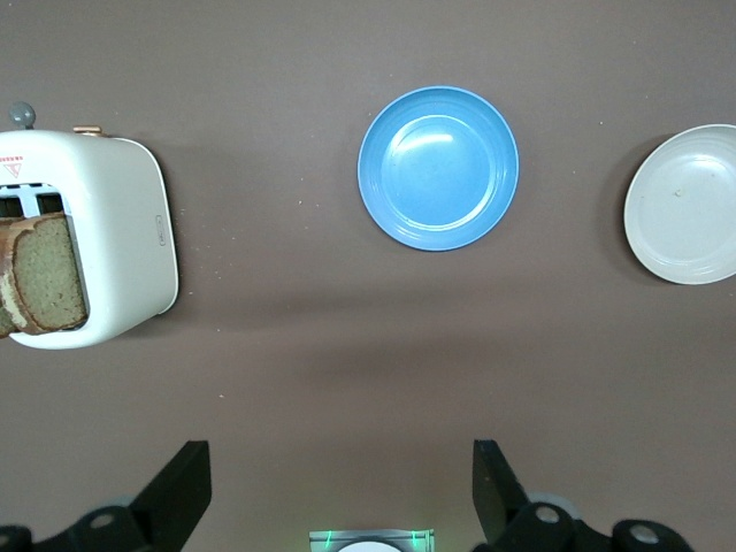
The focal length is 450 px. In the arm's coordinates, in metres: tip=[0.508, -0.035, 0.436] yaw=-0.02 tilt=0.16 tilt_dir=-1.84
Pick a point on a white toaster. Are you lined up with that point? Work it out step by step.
White toaster: at (106, 181)
Where the gripper would land: (377, 247)
Error right in the picture: about -0.274 m
Error up in the picture: about 0.096 m
Picture right, in the arm's axes = (cos(yaw), sin(yaw)) = (cos(-0.02), sin(-0.02)) = (1.000, -0.020)
Picture up, in the arm's axes = (-sin(yaw), cos(yaw)) = (0.020, 1.000)
Move = error right * picture right + error up * picture up = -0.274 * (1.000, -0.020) + 0.096 * (0.020, 1.000) = (-0.272, 0.101) m
New position = tip + move = (0.508, -0.035) + (-0.272, 0.101) = (0.236, 0.066) m
Length of the move = sqrt((-0.272)^2 + 0.101^2) = 0.290 m
Lined up (within 0.02 m)? 0.290 >= 0.02, so no
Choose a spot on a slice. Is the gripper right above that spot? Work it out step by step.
Slice: at (41, 296)
Where the gripper would land: (377, 247)
Error right in the picture: about -0.303 m
Error up in the picture: about -0.005 m
Picture right, in the arm's axes = (cos(yaw), sin(yaw)) = (cos(-0.02), sin(-0.02)) = (1.000, -0.020)
Picture up, in the arm's axes = (-sin(yaw), cos(yaw)) = (0.020, 1.000)
Move = error right * picture right + error up * picture up = -0.303 * (1.000, -0.020) + (-0.005) * (0.020, 1.000) = (-0.303, 0.001) m
New position = tip + move = (0.508, -0.035) + (-0.303, 0.001) = (0.205, -0.034) m
Length of the move = sqrt((-0.303)^2 + 0.001^2) = 0.303 m
Lined up (within 0.02 m)? 0.303 >= 0.02, so no
